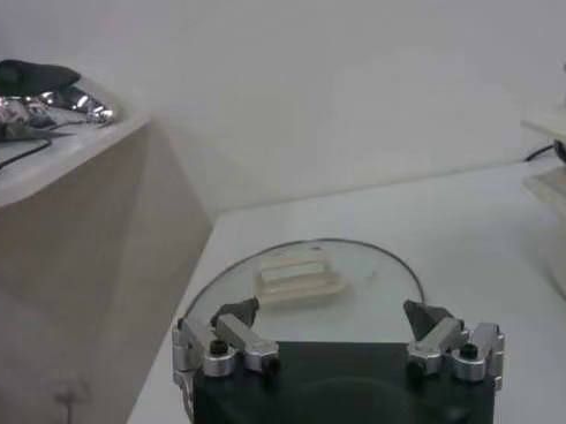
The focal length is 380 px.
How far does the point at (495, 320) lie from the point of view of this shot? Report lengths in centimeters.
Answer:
35.6
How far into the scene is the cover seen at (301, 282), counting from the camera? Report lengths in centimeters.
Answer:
42.5
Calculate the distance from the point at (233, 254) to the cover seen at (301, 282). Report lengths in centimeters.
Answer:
18.4
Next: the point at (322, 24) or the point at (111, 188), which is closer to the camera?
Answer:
point at (322, 24)
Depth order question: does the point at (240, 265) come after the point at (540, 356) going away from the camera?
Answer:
Yes
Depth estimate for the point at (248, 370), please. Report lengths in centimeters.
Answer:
15.0
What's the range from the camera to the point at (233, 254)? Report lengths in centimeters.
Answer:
58.2
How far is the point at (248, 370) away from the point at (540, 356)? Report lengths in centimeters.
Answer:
29.5
